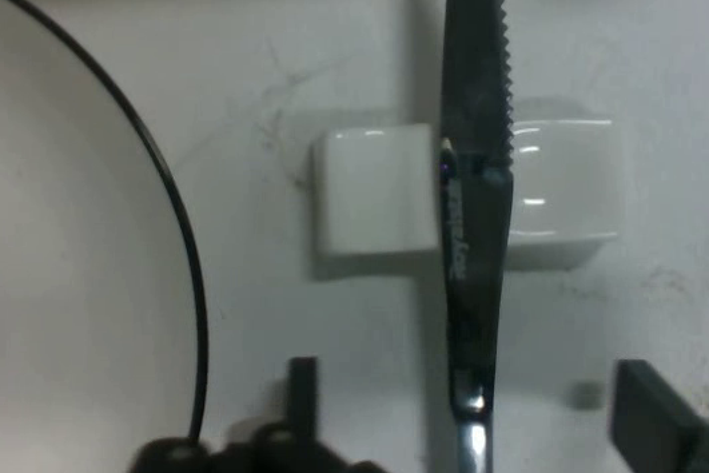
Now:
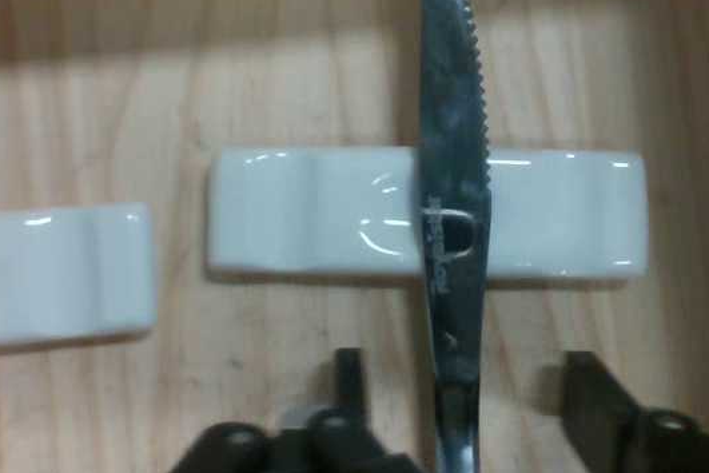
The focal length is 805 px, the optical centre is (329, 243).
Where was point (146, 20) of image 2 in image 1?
out of view
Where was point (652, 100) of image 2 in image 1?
out of view
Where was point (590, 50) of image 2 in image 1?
out of view
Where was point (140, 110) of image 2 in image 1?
out of view
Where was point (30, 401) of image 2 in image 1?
out of view
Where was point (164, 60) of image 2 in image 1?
out of view
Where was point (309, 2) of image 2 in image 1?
out of view
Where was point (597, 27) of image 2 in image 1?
out of view
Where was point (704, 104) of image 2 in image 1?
out of view
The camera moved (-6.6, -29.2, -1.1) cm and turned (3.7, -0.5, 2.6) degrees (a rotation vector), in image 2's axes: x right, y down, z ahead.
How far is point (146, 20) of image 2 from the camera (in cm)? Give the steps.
In image 1: out of view, so can't triangulate
Depth ≈ 21.6 cm
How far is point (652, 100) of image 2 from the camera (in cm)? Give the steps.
In image 1: out of view, so can't triangulate
Depth ≈ 21.6 cm
